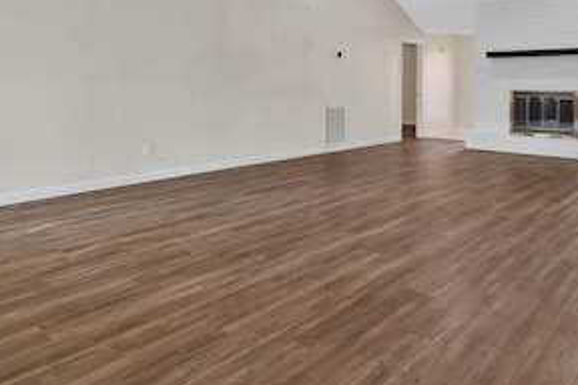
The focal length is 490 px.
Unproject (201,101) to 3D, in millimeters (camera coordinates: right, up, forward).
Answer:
(-1060, 1190, 6132)

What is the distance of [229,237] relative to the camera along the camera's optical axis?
3814 millimetres

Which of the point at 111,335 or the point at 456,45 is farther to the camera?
the point at 456,45

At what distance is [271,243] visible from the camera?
3.67 meters

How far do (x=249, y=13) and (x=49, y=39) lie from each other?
2614 millimetres

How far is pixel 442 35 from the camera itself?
10.2 metres

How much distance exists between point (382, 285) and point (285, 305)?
58cm

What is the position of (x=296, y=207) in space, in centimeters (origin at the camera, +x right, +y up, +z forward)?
(9, -9, 463)

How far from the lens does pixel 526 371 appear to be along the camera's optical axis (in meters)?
2.05

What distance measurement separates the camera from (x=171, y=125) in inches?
232

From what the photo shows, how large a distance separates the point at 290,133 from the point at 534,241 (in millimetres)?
4368

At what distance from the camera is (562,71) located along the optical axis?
24.4 feet

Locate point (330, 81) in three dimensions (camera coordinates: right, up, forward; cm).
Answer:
(70, 187, 780)

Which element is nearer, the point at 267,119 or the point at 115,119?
the point at 115,119

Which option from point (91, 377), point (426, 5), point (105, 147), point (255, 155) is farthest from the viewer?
point (426, 5)

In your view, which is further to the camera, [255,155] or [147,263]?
[255,155]

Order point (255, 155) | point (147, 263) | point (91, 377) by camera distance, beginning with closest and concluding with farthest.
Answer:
point (91, 377) < point (147, 263) < point (255, 155)

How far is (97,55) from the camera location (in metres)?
5.13

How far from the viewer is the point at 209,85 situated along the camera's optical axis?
243 inches

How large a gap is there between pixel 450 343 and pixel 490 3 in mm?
7476

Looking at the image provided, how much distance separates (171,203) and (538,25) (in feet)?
21.6

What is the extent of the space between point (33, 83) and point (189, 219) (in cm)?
210

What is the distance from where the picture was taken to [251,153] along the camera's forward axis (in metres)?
6.87
